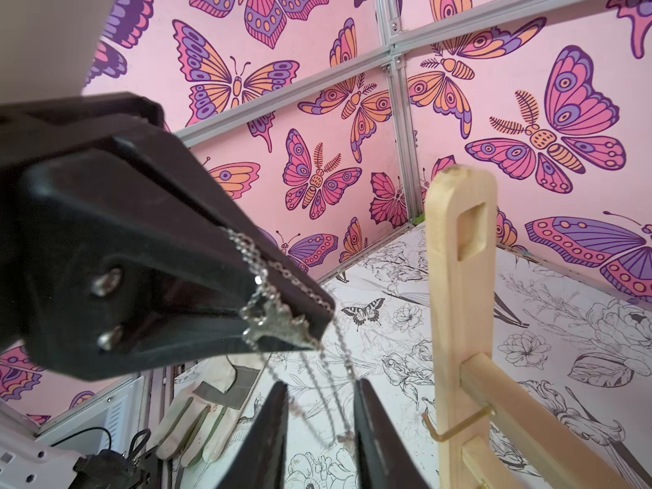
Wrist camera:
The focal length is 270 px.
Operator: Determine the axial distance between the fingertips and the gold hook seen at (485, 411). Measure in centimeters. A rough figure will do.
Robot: 3 centimeters
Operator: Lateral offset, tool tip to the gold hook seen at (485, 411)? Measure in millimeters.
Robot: Right by 83 millimeters
